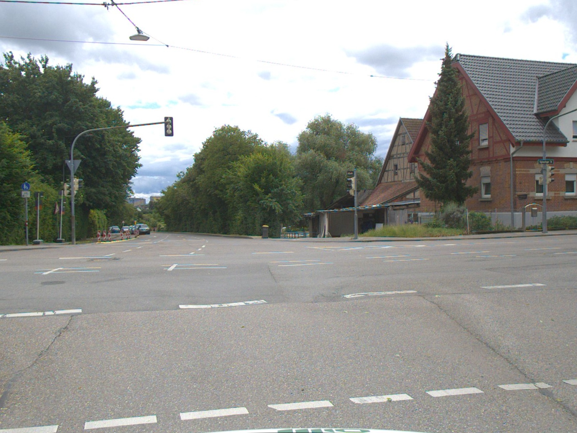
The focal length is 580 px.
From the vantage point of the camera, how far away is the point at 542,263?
50.3ft

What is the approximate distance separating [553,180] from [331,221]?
22171mm

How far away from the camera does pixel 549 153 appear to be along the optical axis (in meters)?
33.0

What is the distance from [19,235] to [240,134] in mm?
38334

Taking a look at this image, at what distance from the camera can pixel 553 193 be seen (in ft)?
109

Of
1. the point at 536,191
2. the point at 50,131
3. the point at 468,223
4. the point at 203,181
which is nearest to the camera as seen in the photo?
the point at 468,223

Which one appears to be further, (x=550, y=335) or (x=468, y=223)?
(x=468, y=223)

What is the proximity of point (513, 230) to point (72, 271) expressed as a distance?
899 inches

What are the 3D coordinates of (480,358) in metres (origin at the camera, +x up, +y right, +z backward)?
(-1.40, 1.99, -6.02)

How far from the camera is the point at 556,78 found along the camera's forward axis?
35.3 metres

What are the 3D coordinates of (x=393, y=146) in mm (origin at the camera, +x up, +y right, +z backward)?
(6964, 10919, -60424)

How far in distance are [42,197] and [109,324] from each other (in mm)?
31811

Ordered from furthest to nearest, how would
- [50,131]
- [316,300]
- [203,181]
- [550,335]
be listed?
[203,181]
[50,131]
[316,300]
[550,335]

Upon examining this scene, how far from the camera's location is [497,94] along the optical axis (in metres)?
34.7

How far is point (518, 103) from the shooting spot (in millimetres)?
34578

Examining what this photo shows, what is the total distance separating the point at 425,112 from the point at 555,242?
63.4ft

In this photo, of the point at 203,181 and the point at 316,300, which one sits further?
the point at 203,181

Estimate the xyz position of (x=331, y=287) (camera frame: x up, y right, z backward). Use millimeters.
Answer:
(-1320, 851, -11413)

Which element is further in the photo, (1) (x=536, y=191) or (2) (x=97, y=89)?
(2) (x=97, y=89)

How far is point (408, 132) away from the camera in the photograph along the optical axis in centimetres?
5713

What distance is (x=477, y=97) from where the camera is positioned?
116ft

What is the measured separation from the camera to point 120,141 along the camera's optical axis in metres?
56.2

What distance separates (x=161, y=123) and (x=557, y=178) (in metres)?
22.6
